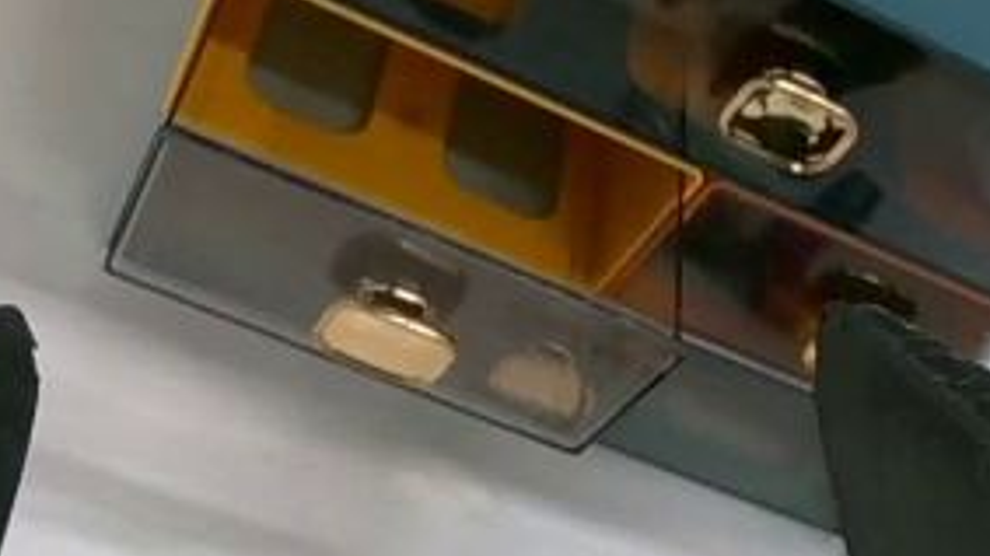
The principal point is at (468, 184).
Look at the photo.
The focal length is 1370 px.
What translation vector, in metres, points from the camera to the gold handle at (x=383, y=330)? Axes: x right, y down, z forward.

(-0.023, 0.040, 0.378)

